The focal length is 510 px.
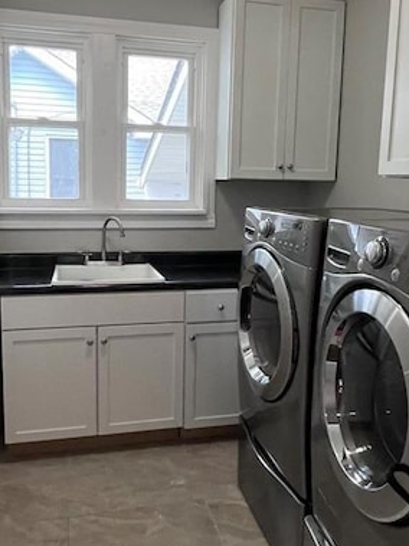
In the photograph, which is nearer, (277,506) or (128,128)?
(277,506)

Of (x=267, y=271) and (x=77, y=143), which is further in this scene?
(x=77, y=143)

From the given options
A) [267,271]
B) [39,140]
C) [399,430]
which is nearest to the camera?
[399,430]

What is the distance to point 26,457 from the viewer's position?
8.76ft

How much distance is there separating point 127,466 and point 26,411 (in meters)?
0.57

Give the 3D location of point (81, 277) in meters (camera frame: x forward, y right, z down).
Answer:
(2.83, -0.68, 0.01)

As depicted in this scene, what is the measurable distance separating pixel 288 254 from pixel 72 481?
1571mm

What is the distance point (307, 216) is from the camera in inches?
67.2

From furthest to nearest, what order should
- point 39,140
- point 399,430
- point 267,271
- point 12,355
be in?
point 39,140
point 12,355
point 267,271
point 399,430

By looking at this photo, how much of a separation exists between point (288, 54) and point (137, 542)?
250 cm

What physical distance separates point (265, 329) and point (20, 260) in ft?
5.25

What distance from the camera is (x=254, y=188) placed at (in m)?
3.25

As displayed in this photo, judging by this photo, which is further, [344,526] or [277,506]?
[277,506]

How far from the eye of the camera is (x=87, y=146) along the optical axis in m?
2.99

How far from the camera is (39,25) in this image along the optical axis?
2.74 m

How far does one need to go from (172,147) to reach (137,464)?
1.83 m

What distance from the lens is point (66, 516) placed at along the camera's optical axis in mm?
2239

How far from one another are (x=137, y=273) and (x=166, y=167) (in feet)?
2.28

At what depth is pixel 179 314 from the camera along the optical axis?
2690mm

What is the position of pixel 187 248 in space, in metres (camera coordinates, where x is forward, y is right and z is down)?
(3.24, -0.11, -0.17)

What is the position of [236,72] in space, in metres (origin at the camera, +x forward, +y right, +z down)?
(2.77, 0.18, -1.11)

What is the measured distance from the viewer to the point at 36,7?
2745 mm

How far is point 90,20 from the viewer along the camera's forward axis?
9.22 feet
